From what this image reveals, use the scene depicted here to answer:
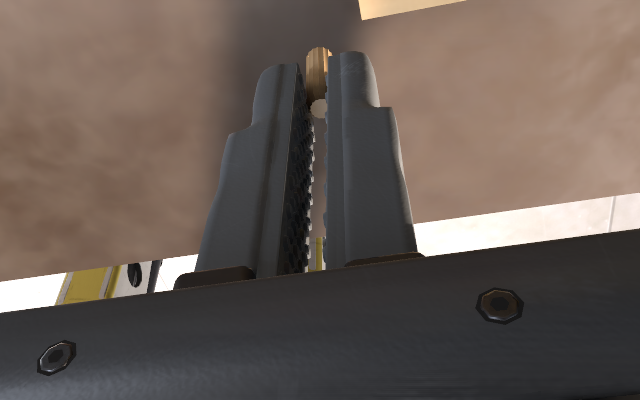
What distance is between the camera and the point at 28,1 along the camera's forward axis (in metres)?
0.24

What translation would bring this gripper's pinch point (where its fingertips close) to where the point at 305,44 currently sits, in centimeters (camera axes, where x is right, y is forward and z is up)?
(-0.7, 10.3, 4.1)

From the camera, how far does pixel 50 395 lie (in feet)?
0.20

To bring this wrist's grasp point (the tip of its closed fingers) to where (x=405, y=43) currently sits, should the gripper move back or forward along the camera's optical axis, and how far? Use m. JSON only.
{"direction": "forward", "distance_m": 0.102}

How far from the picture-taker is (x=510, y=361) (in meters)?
0.05

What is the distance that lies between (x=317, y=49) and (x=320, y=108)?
2.7 cm

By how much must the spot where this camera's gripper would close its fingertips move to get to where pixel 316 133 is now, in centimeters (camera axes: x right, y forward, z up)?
(-0.2, 13.3, 0.5)

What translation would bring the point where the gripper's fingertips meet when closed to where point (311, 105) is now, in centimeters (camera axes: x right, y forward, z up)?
(-0.2, -0.6, -0.4)

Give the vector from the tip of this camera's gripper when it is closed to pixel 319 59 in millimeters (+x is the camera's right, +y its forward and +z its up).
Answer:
(0, 8, 11)

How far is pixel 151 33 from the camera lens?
251mm

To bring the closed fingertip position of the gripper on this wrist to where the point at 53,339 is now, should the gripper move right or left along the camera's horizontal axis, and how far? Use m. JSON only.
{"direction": "left", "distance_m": 0.032}

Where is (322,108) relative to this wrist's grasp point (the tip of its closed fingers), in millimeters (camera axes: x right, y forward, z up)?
(0, -5, -5)

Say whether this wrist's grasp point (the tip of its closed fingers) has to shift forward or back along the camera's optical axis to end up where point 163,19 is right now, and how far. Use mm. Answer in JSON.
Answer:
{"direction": "forward", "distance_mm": 97}

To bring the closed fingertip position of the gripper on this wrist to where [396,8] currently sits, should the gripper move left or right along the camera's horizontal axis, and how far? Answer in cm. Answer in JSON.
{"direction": "right", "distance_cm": 2.8}

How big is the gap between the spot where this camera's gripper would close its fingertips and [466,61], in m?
0.13

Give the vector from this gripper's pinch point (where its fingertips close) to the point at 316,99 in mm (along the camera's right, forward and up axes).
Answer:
(-1, -7, -3)

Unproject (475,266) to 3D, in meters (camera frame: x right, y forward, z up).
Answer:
(0.017, 0.064, -0.007)

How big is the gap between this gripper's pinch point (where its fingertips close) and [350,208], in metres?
0.06
